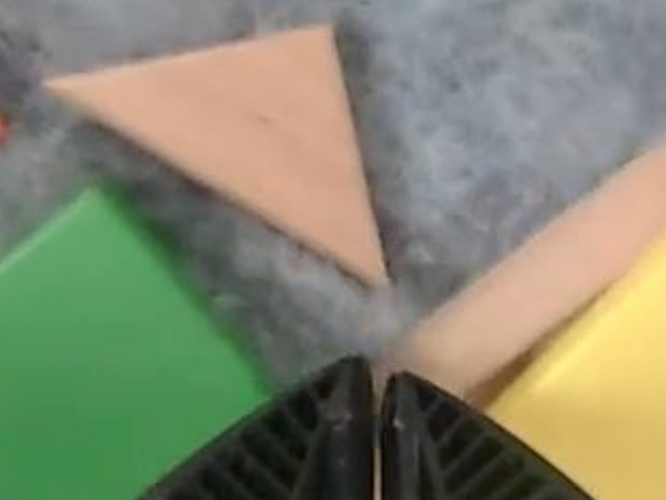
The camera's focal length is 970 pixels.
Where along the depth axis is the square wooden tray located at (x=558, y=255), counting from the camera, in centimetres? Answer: 13.3 centimetres
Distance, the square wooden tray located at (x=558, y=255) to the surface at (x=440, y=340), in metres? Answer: 0.020 metres
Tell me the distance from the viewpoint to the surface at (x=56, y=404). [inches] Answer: 4.9 inches
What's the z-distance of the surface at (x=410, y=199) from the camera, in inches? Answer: 5.3 inches
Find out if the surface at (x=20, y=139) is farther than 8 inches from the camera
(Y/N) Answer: N
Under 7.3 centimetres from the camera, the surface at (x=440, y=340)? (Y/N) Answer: N
